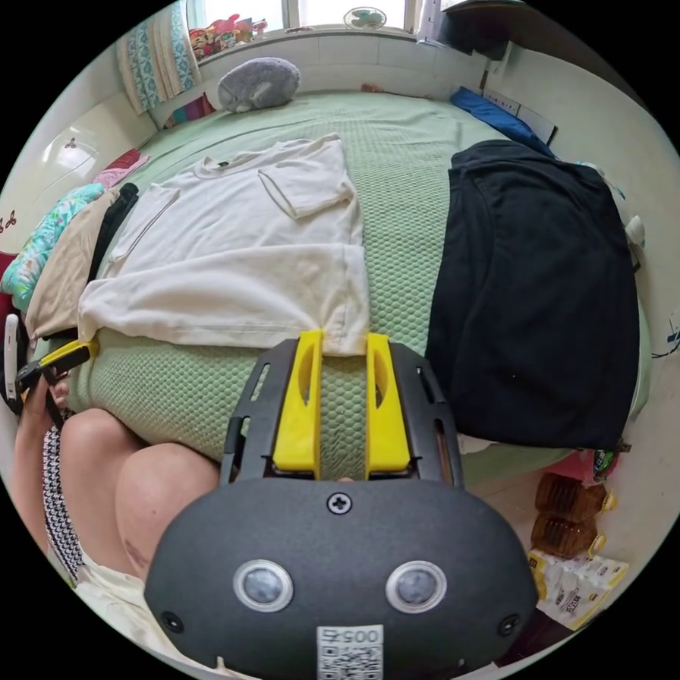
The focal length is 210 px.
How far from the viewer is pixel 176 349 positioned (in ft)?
0.587

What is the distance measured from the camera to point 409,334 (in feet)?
0.546

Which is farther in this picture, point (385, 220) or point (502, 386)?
point (385, 220)

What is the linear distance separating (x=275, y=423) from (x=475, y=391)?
12.4cm

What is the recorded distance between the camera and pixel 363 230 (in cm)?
20.8

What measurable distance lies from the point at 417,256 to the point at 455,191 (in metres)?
0.112

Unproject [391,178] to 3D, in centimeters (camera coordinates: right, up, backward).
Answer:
(6.8, 22.0, -23.7)

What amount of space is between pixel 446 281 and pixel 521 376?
0.323ft

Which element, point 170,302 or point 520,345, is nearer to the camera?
point 520,345

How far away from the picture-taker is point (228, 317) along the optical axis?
17.6 centimetres

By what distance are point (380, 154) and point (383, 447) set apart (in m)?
0.402

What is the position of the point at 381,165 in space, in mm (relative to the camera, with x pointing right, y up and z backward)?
(60, 262, -253)

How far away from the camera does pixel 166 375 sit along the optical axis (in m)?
0.172

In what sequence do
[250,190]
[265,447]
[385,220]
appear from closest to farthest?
1. [265,447]
2. [385,220]
3. [250,190]

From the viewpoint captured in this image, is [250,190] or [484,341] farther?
[250,190]

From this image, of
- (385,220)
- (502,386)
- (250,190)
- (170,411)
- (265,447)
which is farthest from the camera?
(250,190)

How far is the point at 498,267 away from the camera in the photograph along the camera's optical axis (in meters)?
0.141

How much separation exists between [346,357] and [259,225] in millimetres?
184

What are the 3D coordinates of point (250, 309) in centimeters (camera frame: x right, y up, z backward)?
(-7.8, 2.7, -17.4)

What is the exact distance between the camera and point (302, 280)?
6.95 inches

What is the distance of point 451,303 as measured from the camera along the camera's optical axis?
15.3 cm

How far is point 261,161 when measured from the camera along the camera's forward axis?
28.2cm

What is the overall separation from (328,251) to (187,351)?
0.541 feet
